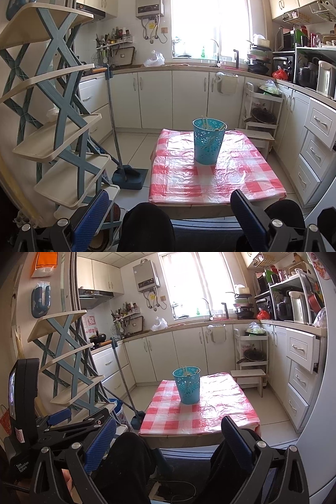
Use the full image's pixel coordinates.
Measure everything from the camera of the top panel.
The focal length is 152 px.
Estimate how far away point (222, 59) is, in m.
1.702
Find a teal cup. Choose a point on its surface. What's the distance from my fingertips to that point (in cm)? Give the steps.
Where the fingertips would meet: pixel (168, 188), depth ≈ 13.1 cm
Teal cup: pixel (208, 141), depth ≈ 51.4 cm
Ahead = object depth − fingertip depth = 51.4 − 13.1 = 38.3 cm
Right of the fingertips ≈ 14.0 cm
Down from the fingertips ≈ -5.7 cm
Straight-line distance = √(ahead² + right² + down²) = √(38.3² + 14.0² + (-5.7)²) = 41.2 cm
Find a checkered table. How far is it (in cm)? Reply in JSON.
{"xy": [218, 182], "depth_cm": 49.9}
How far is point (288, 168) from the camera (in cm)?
105.5
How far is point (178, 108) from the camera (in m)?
1.615
